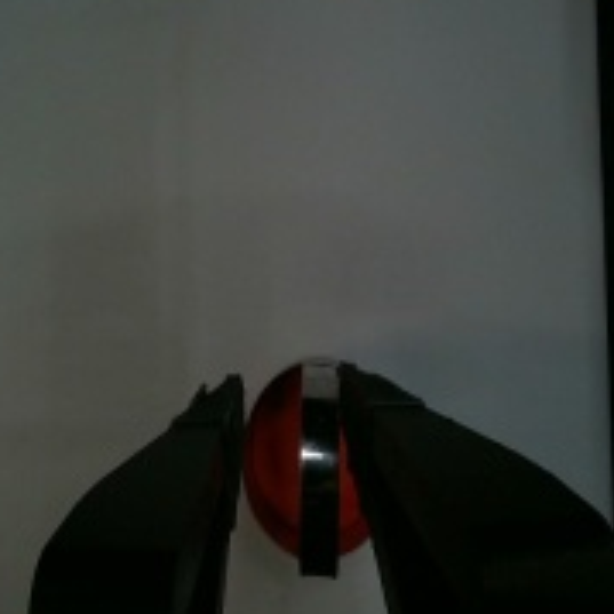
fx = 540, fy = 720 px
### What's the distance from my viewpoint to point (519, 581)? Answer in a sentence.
The distance from the camera to point (519, 581) is 7.2 cm.

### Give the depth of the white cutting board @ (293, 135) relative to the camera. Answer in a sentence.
From the lens, the white cutting board @ (293, 135) is about 22.3 cm away.

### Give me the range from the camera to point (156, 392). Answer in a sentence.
The depth of point (156, 392) is 21.9 cm.

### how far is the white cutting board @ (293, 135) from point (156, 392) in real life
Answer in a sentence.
The white cutting board @ (293, 135) lies at a distance from point (156, 392) of about 9.8 cm.

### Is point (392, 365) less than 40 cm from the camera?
Yes.

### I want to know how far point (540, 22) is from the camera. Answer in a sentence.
In camera coordinates, point (540, 22) has a depth of 22.4 cm.

